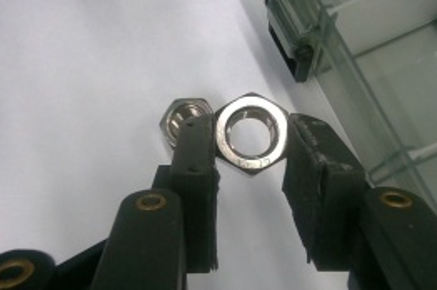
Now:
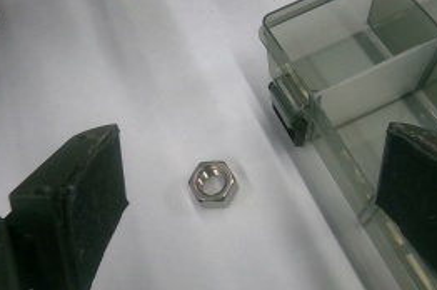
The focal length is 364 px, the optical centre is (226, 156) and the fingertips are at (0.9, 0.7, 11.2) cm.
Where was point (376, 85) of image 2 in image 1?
[404, 3]
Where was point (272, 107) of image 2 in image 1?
[269, 29]
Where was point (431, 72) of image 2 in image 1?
out of view
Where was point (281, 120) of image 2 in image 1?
[279, 47]
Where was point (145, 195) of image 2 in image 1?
[109, 139]
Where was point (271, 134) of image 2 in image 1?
[265, 64]
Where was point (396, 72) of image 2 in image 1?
out of view
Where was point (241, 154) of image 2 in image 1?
[226, 89]
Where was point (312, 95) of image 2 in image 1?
[324, 13]
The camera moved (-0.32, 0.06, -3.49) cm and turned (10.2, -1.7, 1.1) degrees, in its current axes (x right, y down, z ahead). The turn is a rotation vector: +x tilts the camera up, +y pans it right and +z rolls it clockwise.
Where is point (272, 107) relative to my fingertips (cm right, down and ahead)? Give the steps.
Same point in image 1: (269, 29)
Lens distortion: small
Corrected for the turn = (269, 29) rotated by (-10.2, 1.7, -1.1) degrees = (276, 97)
Disparity in y = 97 − 107 = -10 px
Pixels from centre = 97 − 156 = -59 px
Depth = (focal length × move down − pixels from centre × move ahead) ÷ disparity = (364 × 0.06 − (-59) × (-3.49)) ÷ (-10) = (21.84 − 205.91) ÷ (-10) = -184.07 ÷ (-10) = 18.4 cm
Right of the camera = (x − centre x) × depth ÷ focal length = (272 − 226) × 18.4 ÷ 364 = 2.3 cm
Down from the camera = (y − centre y) × depth ÷ focal length = (107 − 156) × 18.4 ÷ 364 = -2.5 cm
Offset = (right, down, depth) − fingertips = (2.3, -2.5, 18.4) − (0.9, 0.7, 11.2) = (1.4, -3.2, 7.2) cm
If I closed now, would that point be between the fingertips? no
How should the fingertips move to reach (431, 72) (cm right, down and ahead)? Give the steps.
Same point in image 1: out of view, so can't triangulate
Estimated depth ≈ 17.0 cm
Right of the camera = (x − centre x) × depth ÷ focal length = (431 − 226) × 17.0 ÷ 364 = 9.6 cm
Down from the camera = (y − centre y) × depth ÷ focal length = (72 − 156) × 17.0 ÷ 364 = -3.9 cm
Offset = (right, down, depth) − fingertips = (9.6, -3.9, 17.0) − (0.9, 0.7, 11.2) = (8.7, -4.6, 5.8) cm
If I closed now, would that point be between the fingertips? no
